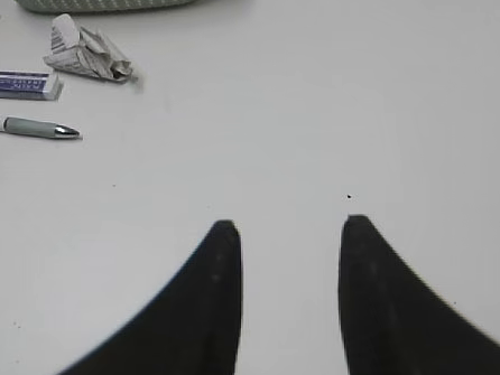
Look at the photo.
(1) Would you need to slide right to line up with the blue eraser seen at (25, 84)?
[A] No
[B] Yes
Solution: A
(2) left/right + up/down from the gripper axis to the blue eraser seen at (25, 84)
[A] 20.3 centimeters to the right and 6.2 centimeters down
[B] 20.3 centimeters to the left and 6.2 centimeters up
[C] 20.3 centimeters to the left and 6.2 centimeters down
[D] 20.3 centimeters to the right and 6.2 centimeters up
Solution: C
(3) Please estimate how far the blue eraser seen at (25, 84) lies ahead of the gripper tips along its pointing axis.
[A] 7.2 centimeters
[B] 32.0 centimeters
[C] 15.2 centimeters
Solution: B
